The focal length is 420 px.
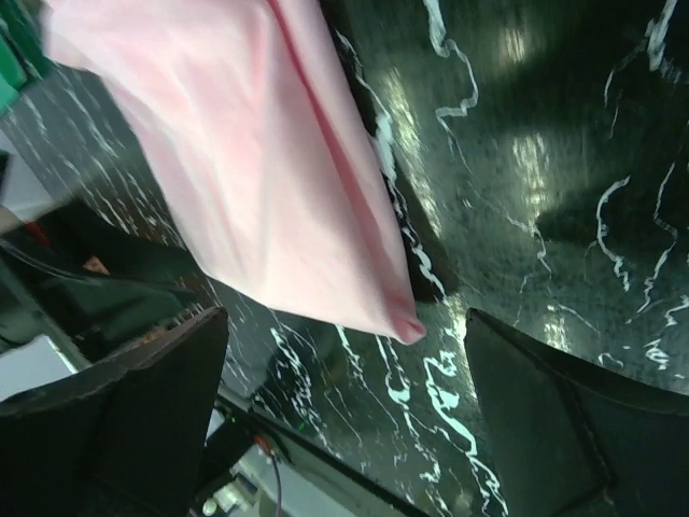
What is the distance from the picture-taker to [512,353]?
0.347 feet

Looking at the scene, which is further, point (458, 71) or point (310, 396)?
point (310, 396)

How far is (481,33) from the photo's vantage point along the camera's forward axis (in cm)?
12.2

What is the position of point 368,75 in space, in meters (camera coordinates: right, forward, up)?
(0.007, 0.156, 0.069)

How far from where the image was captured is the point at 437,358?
23.4cm

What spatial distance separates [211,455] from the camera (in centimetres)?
63.0

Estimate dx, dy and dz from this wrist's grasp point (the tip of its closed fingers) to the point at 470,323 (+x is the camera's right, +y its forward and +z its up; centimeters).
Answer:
(4.3, -0.7, -0.1)

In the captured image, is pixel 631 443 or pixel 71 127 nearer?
pixel 631 443

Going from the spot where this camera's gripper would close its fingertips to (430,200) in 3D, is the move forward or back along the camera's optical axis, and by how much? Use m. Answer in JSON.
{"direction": "forward", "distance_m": 0.023}

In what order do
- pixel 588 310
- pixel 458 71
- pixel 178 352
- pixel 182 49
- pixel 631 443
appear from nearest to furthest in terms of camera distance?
1. pixel 631 443
2. pixel 178 352
3. pixel 458 71
4. pixel 588 310
5. pixel 182 49

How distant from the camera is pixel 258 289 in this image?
0.826 ft

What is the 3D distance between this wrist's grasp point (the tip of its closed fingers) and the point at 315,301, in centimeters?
6.9

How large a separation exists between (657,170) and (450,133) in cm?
6.3

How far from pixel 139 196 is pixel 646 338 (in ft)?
1.331

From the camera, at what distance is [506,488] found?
111 millimetres

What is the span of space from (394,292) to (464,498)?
218mm

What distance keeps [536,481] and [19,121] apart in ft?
2.202

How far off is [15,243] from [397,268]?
22.7 cm

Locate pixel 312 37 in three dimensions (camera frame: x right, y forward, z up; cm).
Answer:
(-1.3, 14.9, 8.0)

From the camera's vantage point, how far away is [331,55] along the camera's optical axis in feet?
0.503

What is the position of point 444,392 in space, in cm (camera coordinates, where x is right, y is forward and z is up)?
(5.7, 25.2, -7.7)

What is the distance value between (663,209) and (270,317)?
29.4 cm

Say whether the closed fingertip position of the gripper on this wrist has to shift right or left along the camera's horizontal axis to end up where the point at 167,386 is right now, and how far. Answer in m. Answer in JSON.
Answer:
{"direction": "left", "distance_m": 0.042}

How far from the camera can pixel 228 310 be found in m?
0.425

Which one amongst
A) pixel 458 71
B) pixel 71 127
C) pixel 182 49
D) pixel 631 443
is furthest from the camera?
pixel 71 127

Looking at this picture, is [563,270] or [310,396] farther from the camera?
[310,396]

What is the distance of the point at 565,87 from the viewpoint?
0.116 metres
